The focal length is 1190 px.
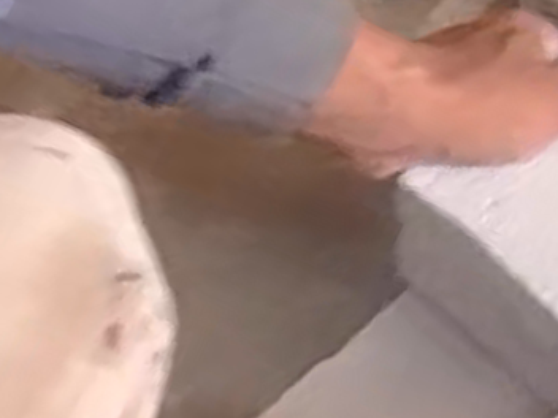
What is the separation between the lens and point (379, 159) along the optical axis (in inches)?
19.37

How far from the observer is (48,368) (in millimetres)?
349

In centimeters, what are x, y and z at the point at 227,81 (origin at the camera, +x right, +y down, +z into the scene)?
(-1.8, -4.6, 42.8)

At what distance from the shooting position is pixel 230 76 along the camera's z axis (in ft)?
1.40

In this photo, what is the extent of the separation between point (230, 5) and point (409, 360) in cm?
22.6

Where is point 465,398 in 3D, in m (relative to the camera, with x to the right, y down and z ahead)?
(0.088, 0.090, 0.559)

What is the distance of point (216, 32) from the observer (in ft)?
1.36

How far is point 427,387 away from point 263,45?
0.21 m

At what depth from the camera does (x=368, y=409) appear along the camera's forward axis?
1.849ft

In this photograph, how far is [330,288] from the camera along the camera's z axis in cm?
67.4

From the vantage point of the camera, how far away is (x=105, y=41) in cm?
40.0

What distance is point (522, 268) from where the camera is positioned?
47.4cm

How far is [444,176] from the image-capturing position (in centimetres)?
49.7

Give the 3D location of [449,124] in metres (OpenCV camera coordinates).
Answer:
(0.068, -0.034, 0.474)
